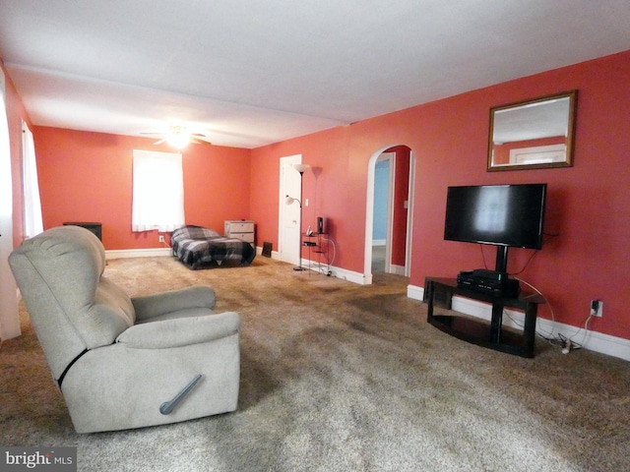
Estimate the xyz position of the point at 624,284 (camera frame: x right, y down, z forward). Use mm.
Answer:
(2418, 381, 2736)

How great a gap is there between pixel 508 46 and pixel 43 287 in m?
3.33

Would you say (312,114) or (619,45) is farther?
(312,114)

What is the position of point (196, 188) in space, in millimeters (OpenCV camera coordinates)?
(-2519, -1014, 7438)

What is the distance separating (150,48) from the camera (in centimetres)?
289

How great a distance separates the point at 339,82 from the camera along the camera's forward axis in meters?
3.53

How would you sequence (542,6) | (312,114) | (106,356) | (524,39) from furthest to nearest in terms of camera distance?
(312,114)
(524,39)
(542,6)
(106,356)

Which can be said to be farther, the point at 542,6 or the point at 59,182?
the point at 59,182

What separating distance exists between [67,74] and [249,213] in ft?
16.3

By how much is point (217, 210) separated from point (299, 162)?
247 centimetres

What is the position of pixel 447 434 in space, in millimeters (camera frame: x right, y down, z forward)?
(669, 1003, 1771)

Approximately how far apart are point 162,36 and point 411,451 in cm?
318

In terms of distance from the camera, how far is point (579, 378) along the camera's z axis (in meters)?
2.41

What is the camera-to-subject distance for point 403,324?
342 cm

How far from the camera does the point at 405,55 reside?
2865 mm

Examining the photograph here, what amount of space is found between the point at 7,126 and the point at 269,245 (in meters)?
4.81

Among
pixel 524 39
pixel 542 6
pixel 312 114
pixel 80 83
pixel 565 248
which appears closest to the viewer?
pixel 542 6

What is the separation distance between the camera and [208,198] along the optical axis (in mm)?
7625

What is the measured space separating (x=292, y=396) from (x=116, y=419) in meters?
0.91

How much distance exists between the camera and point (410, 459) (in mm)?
1584

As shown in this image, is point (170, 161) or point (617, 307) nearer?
point (617, 307)

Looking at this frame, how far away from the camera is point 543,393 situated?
7.17ft

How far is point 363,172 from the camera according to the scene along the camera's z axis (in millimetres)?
5051
